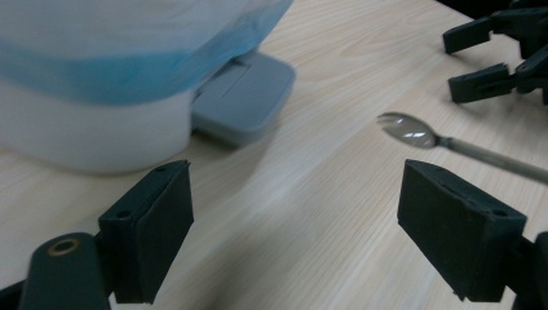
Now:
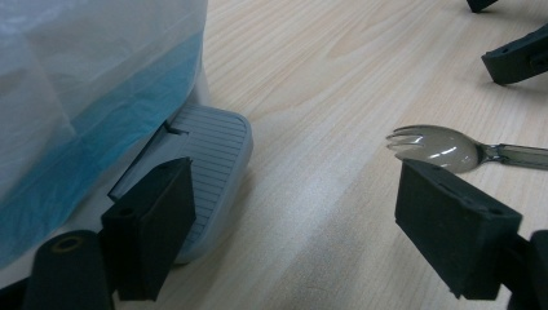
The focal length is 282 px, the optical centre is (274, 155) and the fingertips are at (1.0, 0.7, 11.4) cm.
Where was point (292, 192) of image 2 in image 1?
[307, 135]
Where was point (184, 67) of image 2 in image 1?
[277, 17]
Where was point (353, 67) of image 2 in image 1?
[359, 66]
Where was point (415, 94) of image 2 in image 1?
[400, 95]
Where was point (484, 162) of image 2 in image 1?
[438, 145]
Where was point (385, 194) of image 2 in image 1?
[373, 149]
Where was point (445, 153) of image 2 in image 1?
[415, 135]
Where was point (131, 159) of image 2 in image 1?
[214, 72]
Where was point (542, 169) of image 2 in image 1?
[472, 157]
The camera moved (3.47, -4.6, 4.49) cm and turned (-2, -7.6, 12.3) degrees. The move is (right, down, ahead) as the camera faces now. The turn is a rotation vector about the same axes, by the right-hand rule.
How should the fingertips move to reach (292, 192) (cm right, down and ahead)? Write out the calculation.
In image 1: (307, 135)
Lens distortion: small
Without the rotation = (307, 135) rotated by (2, 7.6, -12.3) degrees = (339, 114)
Parallax in y = 114 - 192 = -78 px
Pixels from centre = 114 - 155 = -41 px
Depth = (focal length * move down - pixels from centre * move ahead) / parallax = (282 * (-4.6) - (-41) * 4.49) / (-78) = (-1297.2 - (-184.09)) / (-78) = -1113.11 / (-78) = 14.3 cm
Right of the camera = (x - centre x) * depth / focal length = (292 - 274) * 14.3 / 282 = 0.9 cm
Down from the camera = (y - centre y) * depth / focal length = (192 - 155) * 14.3 / 282 = 1.9 cm
Offset = (right, down, depth) - fingertips = (0.9, 1.9, 14.3) - (1.0, 0.7, 11.4) = (-0.1, 1.2, 2.9) cm
Between the fingers? no
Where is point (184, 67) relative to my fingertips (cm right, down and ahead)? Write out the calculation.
In image 1: (277, 17)
Lens distortion: small
Without the rotation = (277, 17) rotated by (2, 7.6, -12.3) degrees = (283, 3)
Parallax in x = 283 - 184 = 99 px
Pixels from centre = 283 - 274 = 9 px
Depth = (focal length * move right - pixels from centre * move ahead) / parallax = (282 * 3.47 - 9 * 4.49) / 99 = (978.54 - 40.41) / 99 = 938.13 / 99 = 9.5 cm
Right of the camera = (x - centre x) * depth / focal length = (184 - 274) * 9.5 / 282 = -3.0 cm
Down from the camera = (y - centre y) * depth / focal length = (67 - 155) * 9.5 / 282 = -3.0 cm
Offset = (right, down, depth) - fingertips = (-3.0, -3.0, 9.5) - (1.0, 0.7, 11.4) = (-4.0, -3.7, -1.9) cm
Between the fingers? no
